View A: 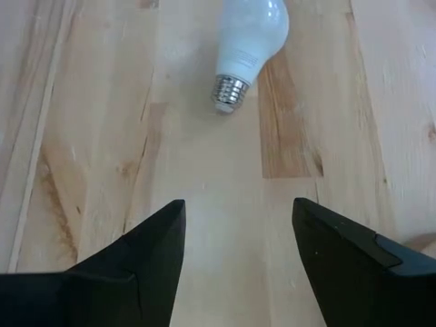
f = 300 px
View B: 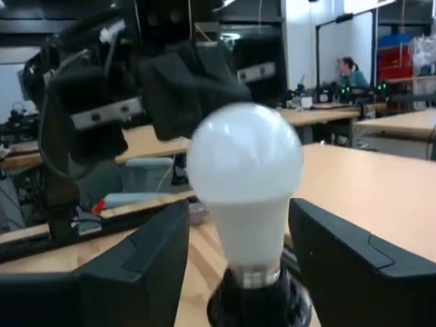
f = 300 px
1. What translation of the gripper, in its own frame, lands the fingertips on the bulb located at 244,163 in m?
The move is 0.000 m to the left, 0.011 m up and 0.019 m forward.
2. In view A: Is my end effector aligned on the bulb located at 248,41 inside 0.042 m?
nope
